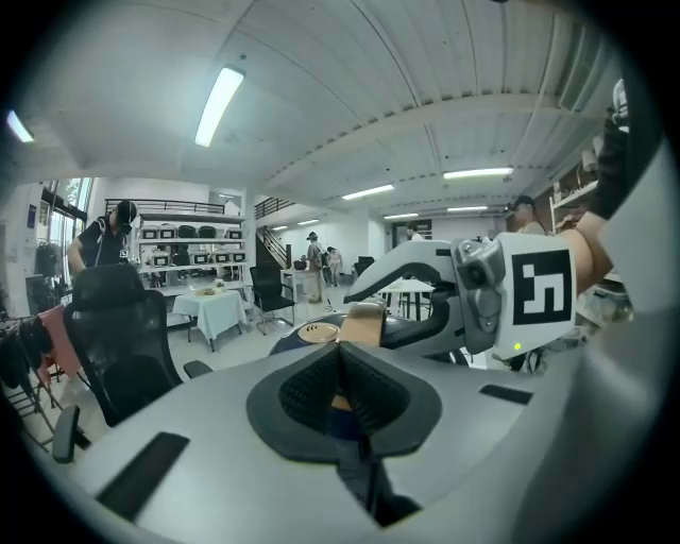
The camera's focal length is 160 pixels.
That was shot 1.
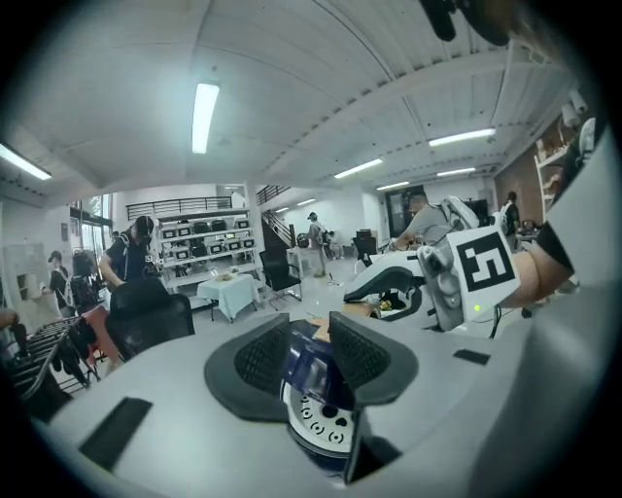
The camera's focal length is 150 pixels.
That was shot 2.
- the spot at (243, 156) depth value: 8.3ft.
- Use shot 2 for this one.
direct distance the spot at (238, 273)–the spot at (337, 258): 12.1ft.
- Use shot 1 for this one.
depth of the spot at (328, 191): 13.5ft.
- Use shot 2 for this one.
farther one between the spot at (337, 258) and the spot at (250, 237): The spot at (337, 258).
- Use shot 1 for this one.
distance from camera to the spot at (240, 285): 8.8ft.
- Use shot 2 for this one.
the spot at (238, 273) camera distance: 7.4ft.
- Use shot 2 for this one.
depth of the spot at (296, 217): 20.5ft.
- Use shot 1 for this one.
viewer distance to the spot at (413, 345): 0.4ft.
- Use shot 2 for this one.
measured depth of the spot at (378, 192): 17.4ft.
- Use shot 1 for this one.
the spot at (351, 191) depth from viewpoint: 13.6ft.
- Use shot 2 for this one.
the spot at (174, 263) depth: 6.6ft.
